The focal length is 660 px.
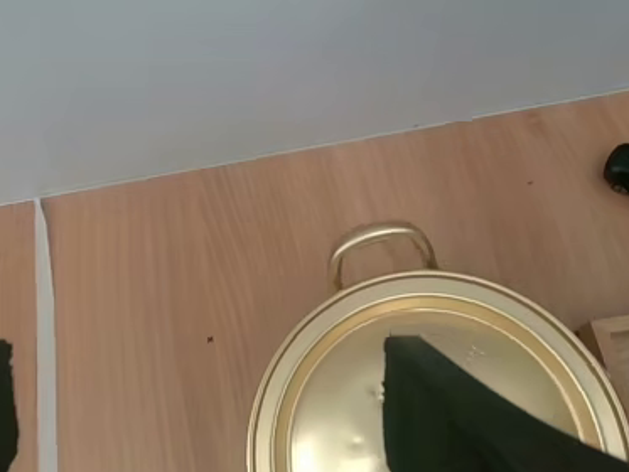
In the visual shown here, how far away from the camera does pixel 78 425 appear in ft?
1.283

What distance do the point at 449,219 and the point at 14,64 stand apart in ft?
0.885

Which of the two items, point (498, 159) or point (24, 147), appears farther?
point (498, 159)

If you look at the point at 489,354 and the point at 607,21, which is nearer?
the point at 489,354

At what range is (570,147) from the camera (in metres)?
0.435

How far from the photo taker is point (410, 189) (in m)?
0.432

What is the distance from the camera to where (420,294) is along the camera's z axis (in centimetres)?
33.2

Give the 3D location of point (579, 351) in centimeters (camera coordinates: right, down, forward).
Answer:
(12.2, 5.3, 31.6)

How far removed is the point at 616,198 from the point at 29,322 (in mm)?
381

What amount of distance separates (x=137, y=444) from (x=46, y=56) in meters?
0.226

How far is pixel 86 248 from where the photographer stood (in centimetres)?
43.1

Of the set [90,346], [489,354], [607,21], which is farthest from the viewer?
[90,346]

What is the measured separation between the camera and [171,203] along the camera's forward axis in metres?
0.439

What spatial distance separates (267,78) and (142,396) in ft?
0.668

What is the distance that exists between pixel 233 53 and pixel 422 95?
13.1 cm

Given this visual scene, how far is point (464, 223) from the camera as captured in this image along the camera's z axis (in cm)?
42.2

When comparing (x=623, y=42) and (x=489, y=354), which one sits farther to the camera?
(x=623, y=42)

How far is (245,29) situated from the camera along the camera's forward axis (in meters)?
0.318

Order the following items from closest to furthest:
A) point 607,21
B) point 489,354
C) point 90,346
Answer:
1. point 489,354
2. point 607,21
3. point 90,346

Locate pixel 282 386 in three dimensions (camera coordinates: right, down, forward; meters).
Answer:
(-0.016, 0.073, 0.322)

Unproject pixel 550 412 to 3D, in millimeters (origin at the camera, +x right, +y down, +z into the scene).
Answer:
(108, 80, 312)

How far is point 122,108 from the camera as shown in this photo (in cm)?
36.4

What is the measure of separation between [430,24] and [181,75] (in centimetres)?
13.4
